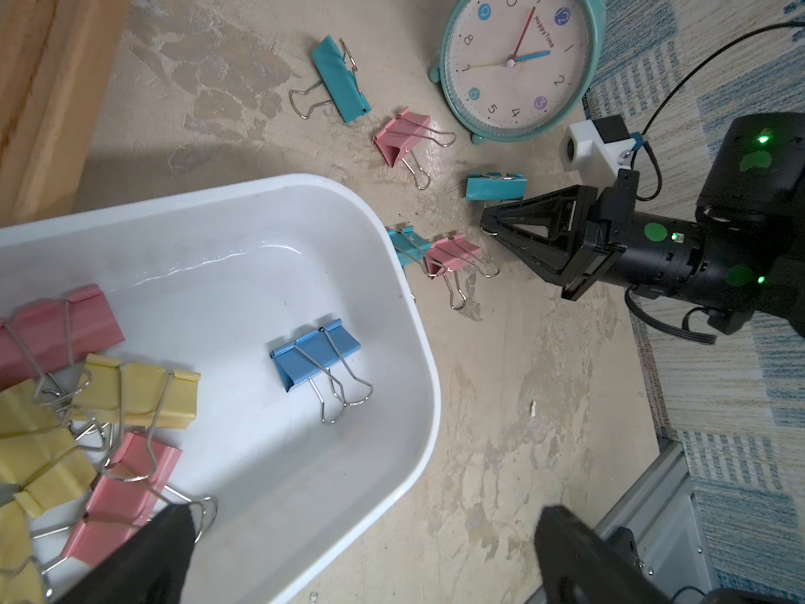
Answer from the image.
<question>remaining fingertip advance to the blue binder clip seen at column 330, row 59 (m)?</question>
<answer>Around 0.247 m forward.</answer>
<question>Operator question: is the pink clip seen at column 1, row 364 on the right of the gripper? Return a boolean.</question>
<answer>False</answer>
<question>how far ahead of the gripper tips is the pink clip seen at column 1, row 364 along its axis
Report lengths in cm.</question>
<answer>Still 6.3 cm.</answer>
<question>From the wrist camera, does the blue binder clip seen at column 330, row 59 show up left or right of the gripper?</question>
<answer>left</answer>
